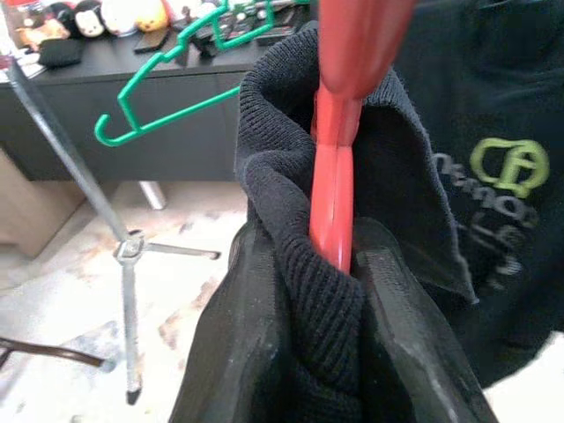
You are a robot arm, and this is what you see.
Which has the larger depth value, the surface at <285, 298> or the surface at <100, 252>?
The surface at <100, 252>.

At what distance from the camera does the surface at <364, 262> appear? No need to be exact.
7 centimeters.

depth check: the surface at <53, 316> beyond the surface at <404, 105>? Return a boolean.
True

Report the depth value at the surface at <315, 275>. No need to be exact.
6 centimeters.

